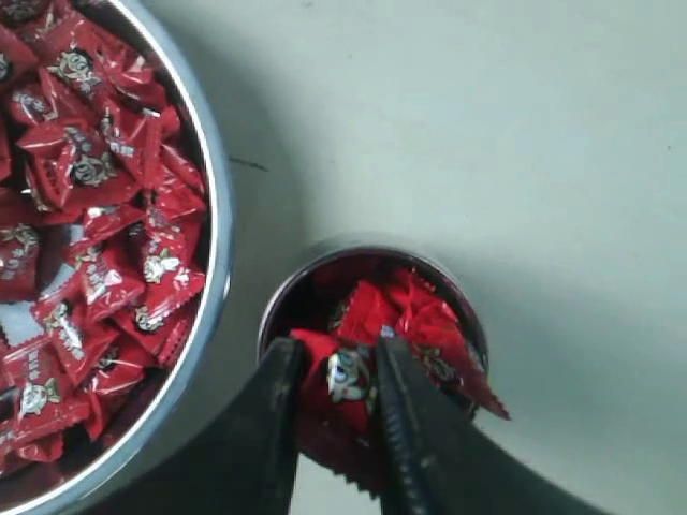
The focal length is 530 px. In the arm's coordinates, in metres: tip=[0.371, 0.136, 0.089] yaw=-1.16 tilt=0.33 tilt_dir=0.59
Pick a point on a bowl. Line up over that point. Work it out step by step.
Bowl: pixel (44, 488)
Spot straight below the gripper: (339, 376)
Offset right in the image ≈ -0.110 m
Offset up in the image ≈ -0.065 m
Image right, in the arm's axes = (cos(yaw), sin(yaw)) = (cos(-1.16), sin(-1.16)) = (0.399, -0.917)
Image up, in the arm's axes = (-sin(yaw), cos(yaw)) = (0.917, 0.399)
Move = offset right · image right + offset up · image up = -0.110 · (0.399, -0.917) + (-0.065) · (0.917, 0.399) = (-0.103, 0.075) m
Goal = tip + move = (0.371, 0.136) + (-0.103, 0.075) = (0.268, 0.211) m
Length of the move = √((-0.103)² + 0.075²) = 0.127 m
Lined up already (within 0.02 m)? 0.127 ≥ 0.02, so no
